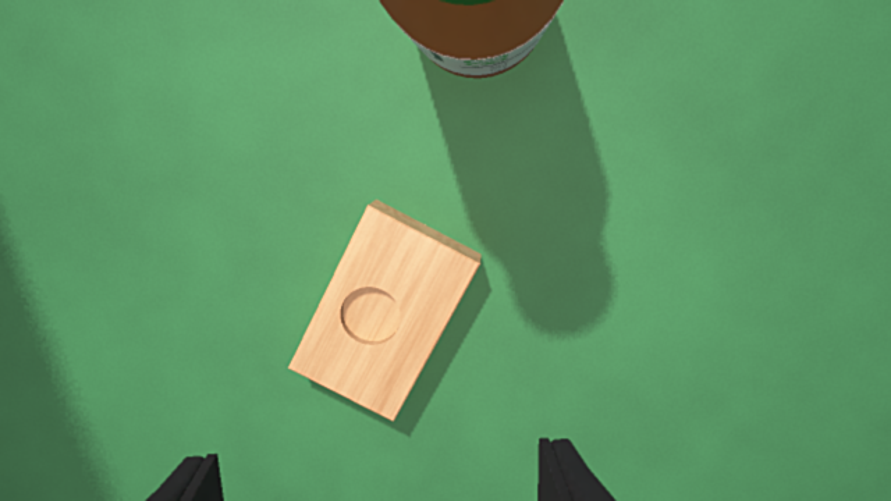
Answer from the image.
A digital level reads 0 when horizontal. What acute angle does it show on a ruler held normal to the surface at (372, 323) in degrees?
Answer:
90°
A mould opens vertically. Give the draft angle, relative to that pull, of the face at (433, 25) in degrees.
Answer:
23°
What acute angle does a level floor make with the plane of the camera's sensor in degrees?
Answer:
13°
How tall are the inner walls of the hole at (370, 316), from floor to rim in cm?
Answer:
0.3 centimetres
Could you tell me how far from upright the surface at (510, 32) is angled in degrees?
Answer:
23°
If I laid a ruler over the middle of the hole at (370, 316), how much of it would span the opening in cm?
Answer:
1.9 centimetres
